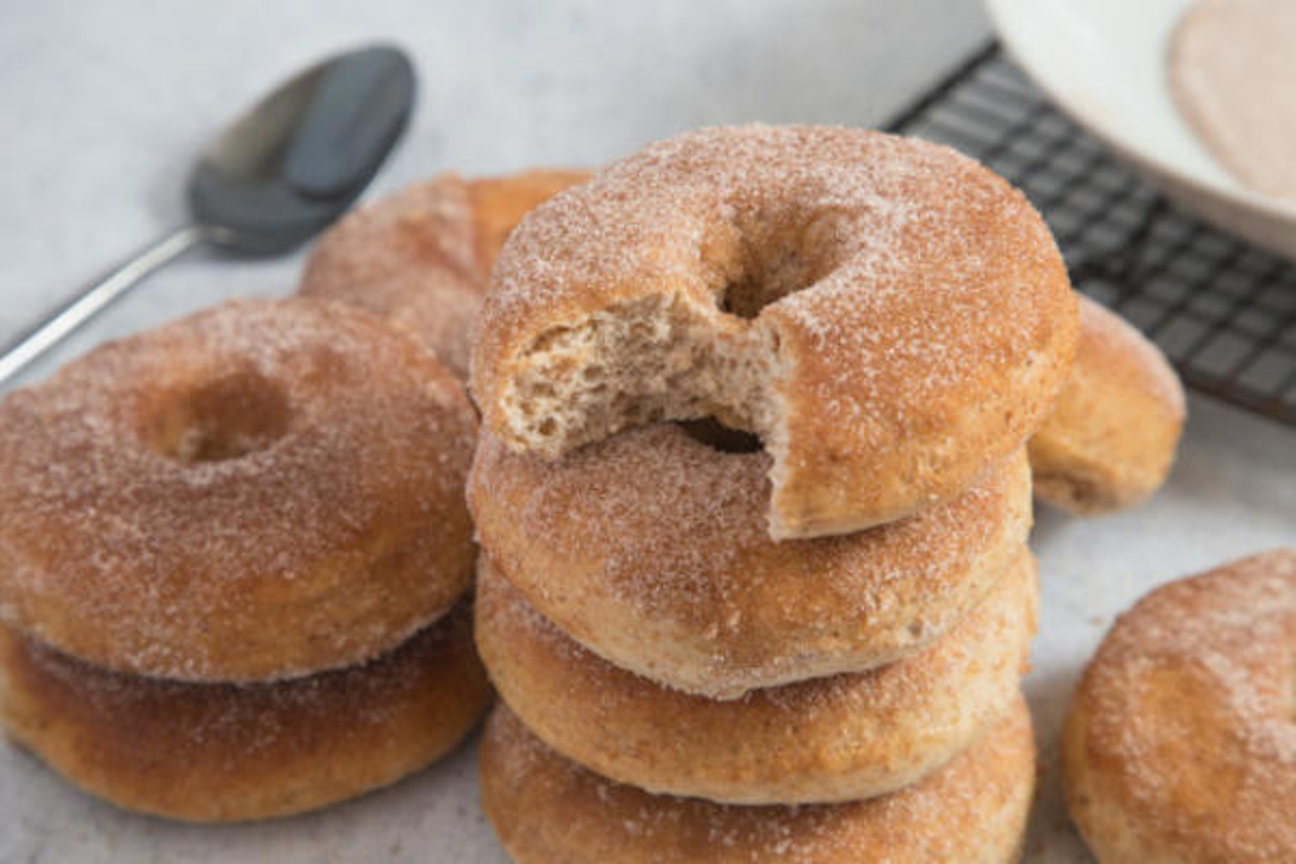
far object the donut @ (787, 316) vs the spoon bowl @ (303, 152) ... the spoon bowl
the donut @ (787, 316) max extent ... 7.7 centimeters
